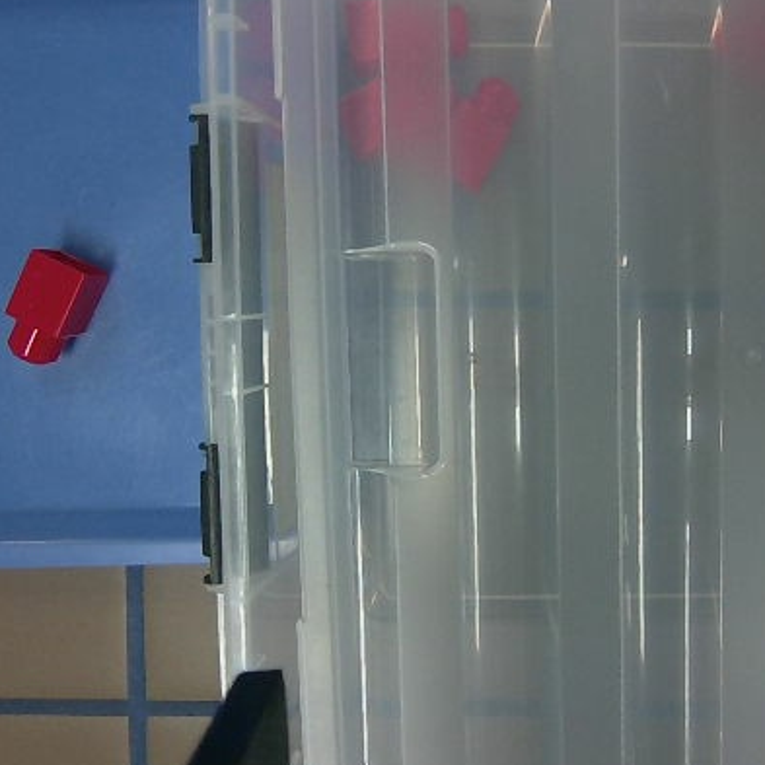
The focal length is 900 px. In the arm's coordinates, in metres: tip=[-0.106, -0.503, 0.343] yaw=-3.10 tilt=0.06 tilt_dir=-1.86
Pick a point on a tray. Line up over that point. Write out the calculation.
Tray: at (16, 456)
Going straight down, the gripper lands at: (501, 433)
Error right in the picture ≈ -0.266 m
Error up in the picture ≈ -0.006 m
Picture right, in the arm's axes = (cos(yaw), sin(yaw)) = (cos(-3.10), sin(-3.10)) = (-0.999, -0.042)
Picture up, in the arm's axes = (-sin(yaw), cos(yaw)) = (0.042, -0.999)
Move = error right × picture right + error up × picture up = -0.266 × (-0.999, -0.042) + (-0.006) × (0.042, -0.999) = (0.265, 0.017) m
Goal = tip + move = (-0.106, -0.503) + (0.265, 0.017) = (0.159, -0.486) m
Length of the move = √(0.265² + 0.017²) = 0.266 m
Lined up before moving (within 0.02 m)? 0.266 ≥ 0.02, so no
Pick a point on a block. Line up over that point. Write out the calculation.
Block: at (55, 304)
Going straight down, the gripper lands at: (501, 433)
Error right in the picture ≈ -0.228 m
Error up in the picture ≈ 0.076 m
Picture right, in the arm's axes = (cos(yaw), sin(yaw)) = (cos(-3.10), sin(-3.10)) = (-0.999, -0.042)
Picture up, in the arm's axes = (-sin(yaw), cos(yaw)) = (0.042, -0.999)
Move = error right × picture right + error up × picture up = -0.228 × (-0.999, -0.042) + 0.076 × (0.042, -0.999) = (0.231, -0.066) m
Goal = tip + move = (-0.106, -0.503) + (0.231, -0.066) = (0.125, -0.569) m
Length of the move = √(0.231² + (-0.066)²) = 0.240 m
Lined up before moving (within 0.02 m)? 0.240 ≥ 0.02, so no
